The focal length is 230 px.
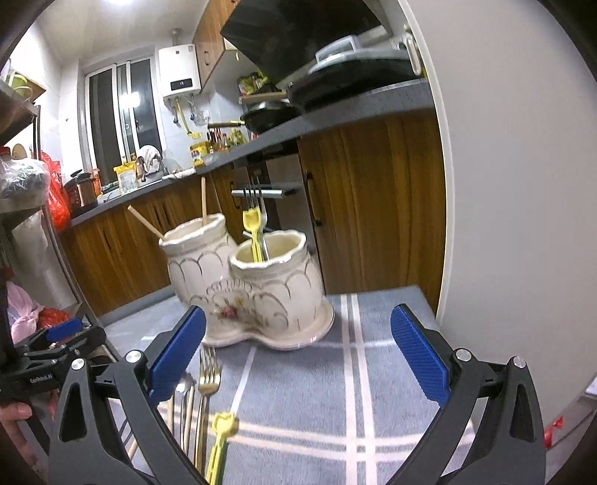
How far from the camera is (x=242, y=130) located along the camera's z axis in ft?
5.811

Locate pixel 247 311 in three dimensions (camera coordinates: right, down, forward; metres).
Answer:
(-0.049, 0.068, 0.221)

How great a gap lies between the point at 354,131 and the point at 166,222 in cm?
135.0

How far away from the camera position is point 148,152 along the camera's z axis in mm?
1440

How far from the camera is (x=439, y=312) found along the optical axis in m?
0.264

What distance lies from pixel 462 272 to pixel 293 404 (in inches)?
9.16

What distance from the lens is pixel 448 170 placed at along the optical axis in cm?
19.6

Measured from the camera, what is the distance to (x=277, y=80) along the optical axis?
4.023ft

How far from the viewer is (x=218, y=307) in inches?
8.92

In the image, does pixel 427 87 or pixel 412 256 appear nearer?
pixel 427 87

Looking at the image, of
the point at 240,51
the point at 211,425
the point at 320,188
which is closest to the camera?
the point at 211,425

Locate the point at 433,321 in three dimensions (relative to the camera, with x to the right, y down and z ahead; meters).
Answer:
(0.165, 0.092, 0.228)

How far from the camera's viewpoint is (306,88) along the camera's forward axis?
39.0 centimetres

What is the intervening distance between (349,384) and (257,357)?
0.112 m

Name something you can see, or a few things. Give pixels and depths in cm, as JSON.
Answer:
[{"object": "yellow fork", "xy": [221, 434], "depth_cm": 14.5}]

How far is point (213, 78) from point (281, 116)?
3.199 ft

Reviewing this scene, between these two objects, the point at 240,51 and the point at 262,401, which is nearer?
the point at 262,401

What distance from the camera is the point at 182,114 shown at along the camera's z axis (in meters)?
1.640
